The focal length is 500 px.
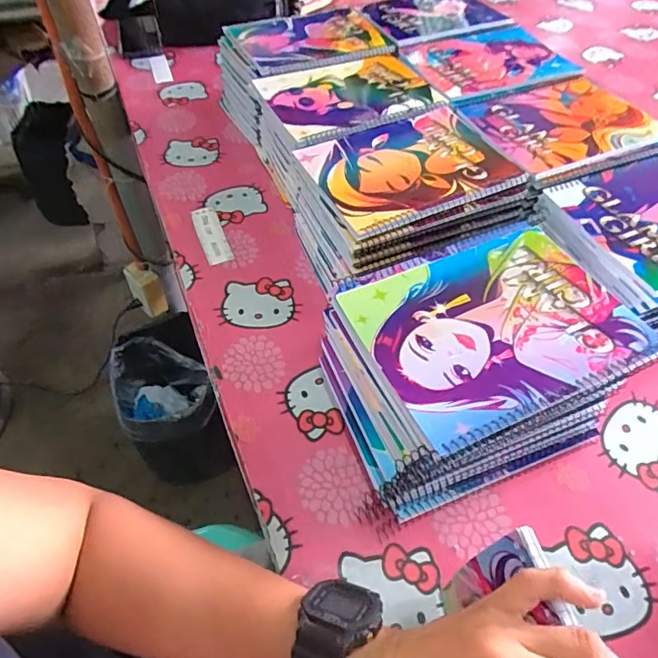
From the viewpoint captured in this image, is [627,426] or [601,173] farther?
[601,173]

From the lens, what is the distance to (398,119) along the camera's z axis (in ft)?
1.88

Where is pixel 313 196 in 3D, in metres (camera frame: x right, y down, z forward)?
(-0.016, -0.139, 0.523)

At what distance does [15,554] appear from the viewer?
0.840 feet

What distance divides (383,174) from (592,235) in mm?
207

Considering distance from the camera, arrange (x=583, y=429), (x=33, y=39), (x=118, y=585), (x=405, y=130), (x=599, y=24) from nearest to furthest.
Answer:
(x=118, y=585) → (x=583, y=429) → (x=405, y=130) → (x=599, y=24) → (x=33, y=39)

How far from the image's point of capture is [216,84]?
2.681ft

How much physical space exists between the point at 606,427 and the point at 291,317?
325 millimetres

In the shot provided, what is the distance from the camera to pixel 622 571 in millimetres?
385

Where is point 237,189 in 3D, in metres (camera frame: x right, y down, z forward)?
(-0.124, -0.190, 0.674)

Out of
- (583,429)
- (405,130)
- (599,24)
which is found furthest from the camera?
(599,24)

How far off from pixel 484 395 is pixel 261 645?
7.83 inches

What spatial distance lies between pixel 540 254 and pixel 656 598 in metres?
0.28

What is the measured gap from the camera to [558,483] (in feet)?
1.39

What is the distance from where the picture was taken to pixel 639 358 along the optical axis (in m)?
0.35

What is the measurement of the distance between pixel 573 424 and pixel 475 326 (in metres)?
0.13

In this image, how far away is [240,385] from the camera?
492 millimetres

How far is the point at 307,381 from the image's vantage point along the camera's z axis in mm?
494

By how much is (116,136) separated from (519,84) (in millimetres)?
665

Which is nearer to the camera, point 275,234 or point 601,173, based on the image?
point 601,173

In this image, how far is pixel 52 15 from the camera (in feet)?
2.40

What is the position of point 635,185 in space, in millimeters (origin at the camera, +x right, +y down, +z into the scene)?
(302, -141, 489)
